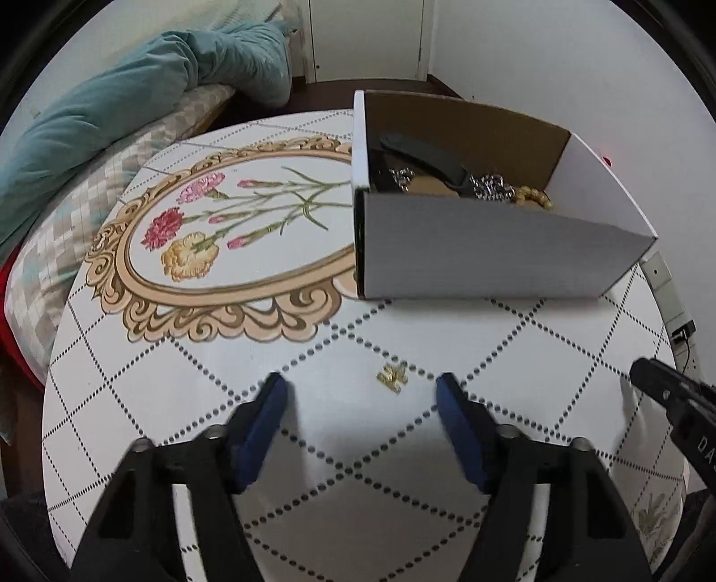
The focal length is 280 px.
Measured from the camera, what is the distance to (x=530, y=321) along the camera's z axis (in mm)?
139

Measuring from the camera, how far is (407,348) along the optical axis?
0.134 meters

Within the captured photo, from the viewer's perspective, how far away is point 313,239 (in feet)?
0.551

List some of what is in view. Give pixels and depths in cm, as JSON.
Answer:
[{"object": "table", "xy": [313, 515], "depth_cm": 9.4}, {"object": "small gold earring", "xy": [393, 377], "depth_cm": 12.7}]

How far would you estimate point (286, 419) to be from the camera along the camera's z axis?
11.7cm

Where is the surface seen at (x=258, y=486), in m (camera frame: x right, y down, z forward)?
(-0.046, 0.083, 0.100)

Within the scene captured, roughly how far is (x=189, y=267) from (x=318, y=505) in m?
0.162

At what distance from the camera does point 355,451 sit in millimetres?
110

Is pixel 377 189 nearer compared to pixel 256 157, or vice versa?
pixel 377 189

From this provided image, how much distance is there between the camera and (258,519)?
0.092 metres

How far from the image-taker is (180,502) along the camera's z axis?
0.296ft

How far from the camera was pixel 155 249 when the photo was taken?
17.0 centimetres

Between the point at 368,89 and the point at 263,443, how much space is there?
201.3 cm

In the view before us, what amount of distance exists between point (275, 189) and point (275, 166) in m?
0.036

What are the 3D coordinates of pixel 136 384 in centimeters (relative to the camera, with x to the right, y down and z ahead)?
(-13.5, 4.8, 12.0)

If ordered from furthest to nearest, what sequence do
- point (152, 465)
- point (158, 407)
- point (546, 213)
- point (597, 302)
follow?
point (597, 302), point (158, 407), point (546, 213), point (152, 465)

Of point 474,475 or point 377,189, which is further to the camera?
point 377,189

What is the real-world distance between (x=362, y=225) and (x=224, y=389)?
10.4cm
